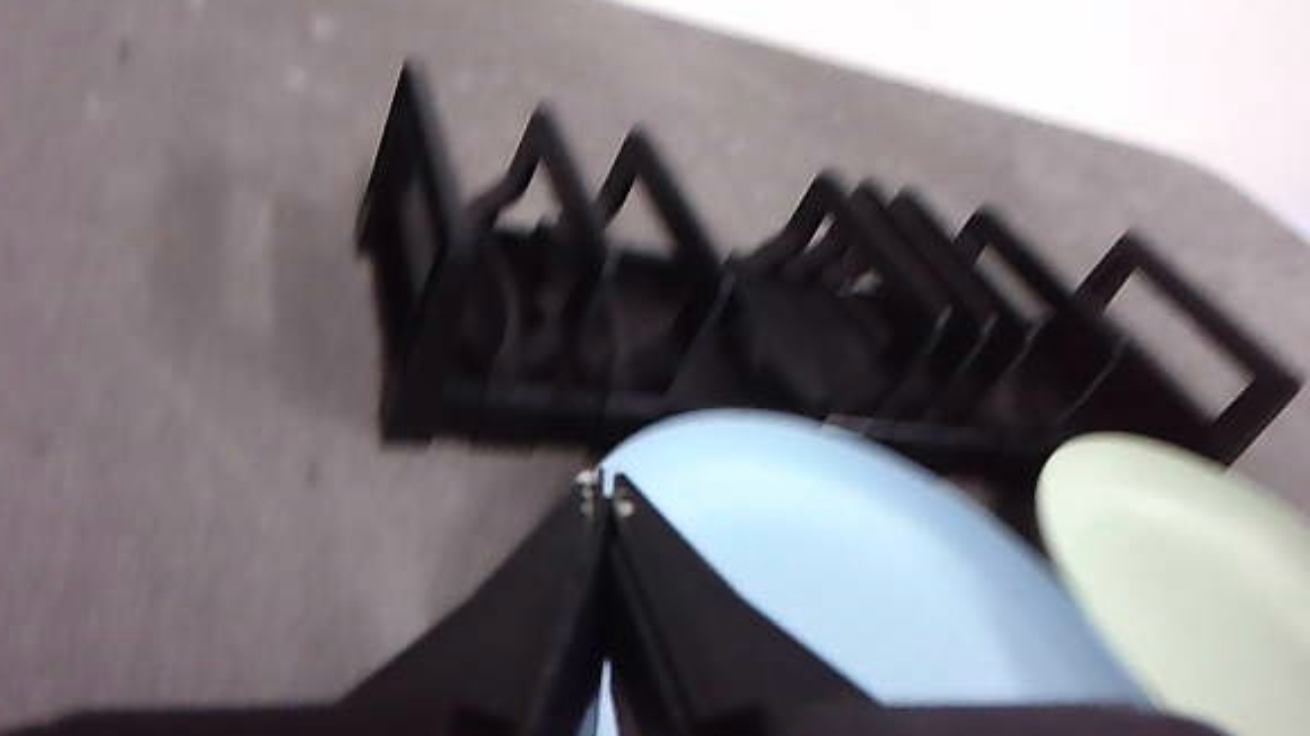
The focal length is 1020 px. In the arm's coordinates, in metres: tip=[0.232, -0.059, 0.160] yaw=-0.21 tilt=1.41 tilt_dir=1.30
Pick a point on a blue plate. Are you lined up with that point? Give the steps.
Blue plate: at (859, 574)
Going straight down, the gripper lands: below the picture
Error right in the picture ≈ 0.145 m
Error up in the picture ≈ 0.173 m
Picture right, in the arm's axes = (cos(yaw), sin(yaw)) = (cos(-0.21), sin(-0.21)) = (0.978, -0.208)
Picture up, in the arm's axes = (-sin(yaw), cos(yaw)) = (0.208, 0.978)
Move = error right * picture right + error up * picture up = 0.145 * (0.978, -0.208) + 0.173 * (0.208, 0.978) = (0.178, 0.139) m
New position = tip + move = (0.232, -0.059) + (0.178, 0.139) = (0.410, 0.080) m
Length of the move = sqrt(0.178^2 + 0.139^2) = 0.226 m
Lined up (within 0.02 m)? 0.226 >= 0.02, so no
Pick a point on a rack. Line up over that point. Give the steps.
Rack: at (769, 312)
Going straight down, the gripper lands: below the picture
Error right in the picture ≈ 0.116 m
Error up in the picture ≈ 0.292 m
Picture right, in the arm's axes = (cos(yaw), sin(yaw)) = (cos(-0.21), sin(-0.21)) = (0.978, -0.208)
Picture up, in the arm's axes = (-sin(yaw), cos(yaw)) = (0.208, 0.978)
Move = error right * picture right + error up * picture up = 0.116 * (0.978, -0.208) + 0.292 * (0.208, 0.978) = (0.174, 0.261) m
New position = tip + move = (0.232, -0.059) + (0.174, 0.261) = (0.406, 0.202) m
Length of the move = sqrt(0.174^2 + 0.261^2) = 0.314 m
Lined up before moving (within 0.02 m)? 0.314 >= 0.02, so no
